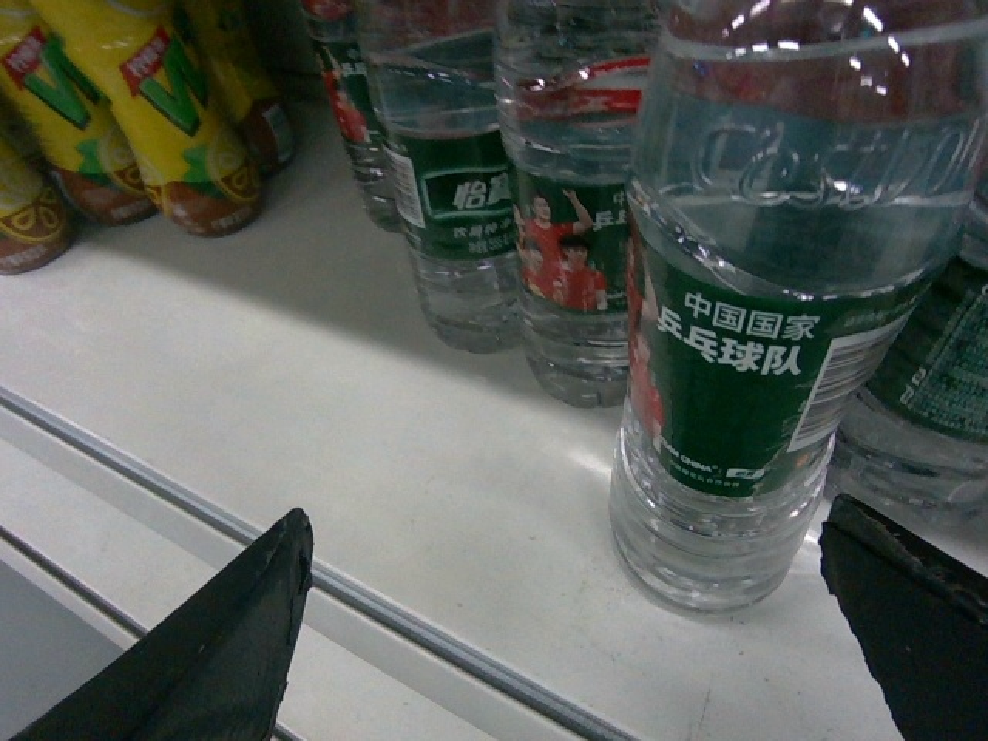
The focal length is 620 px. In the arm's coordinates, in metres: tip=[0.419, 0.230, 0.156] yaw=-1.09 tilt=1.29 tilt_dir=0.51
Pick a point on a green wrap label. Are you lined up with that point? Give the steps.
Green wrap label: pixel (451, 184)
Going straight down, the gripper lands at: (574, 736)
Offset right in the image ≈ -0.034 m
Offset up in the image ≈ 0.161 m
Image right, in the arm's axes = (cos(yaw), sin(yaw)) = (cos(-1.09), sin(-1.09)) = (0.462, -0.887)
Image up, in the arm's axes = (-sin(yaw), cos(yaw)) = (0.887, 0.462)
Move = offset right × image right + offset up × image up = -0.034 × (0.462, -0.887) + 0.161 × (0.887, 0.462) = (0.127, 0.105) m
New position = tip + move = (0.419, 0.230) + (0.127, 0.105) = (0.546, 0.335) m
Length of the move = √(0.127² + 0.105²) = 0.165 m
Lined up (within 0.02 m)? 0.165 ≥ 0.02, so no
